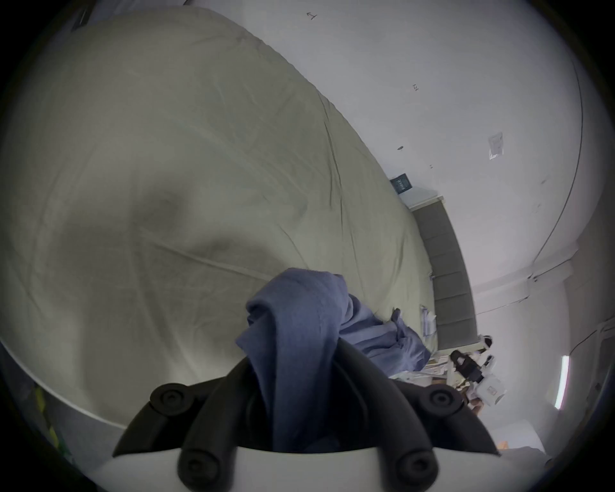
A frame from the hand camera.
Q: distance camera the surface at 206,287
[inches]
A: 6.0 in
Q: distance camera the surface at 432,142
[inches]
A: 35.5 in
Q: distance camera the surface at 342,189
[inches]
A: 15.1 in
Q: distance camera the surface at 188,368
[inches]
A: 4.5 in
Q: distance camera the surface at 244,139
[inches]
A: 8.9 in
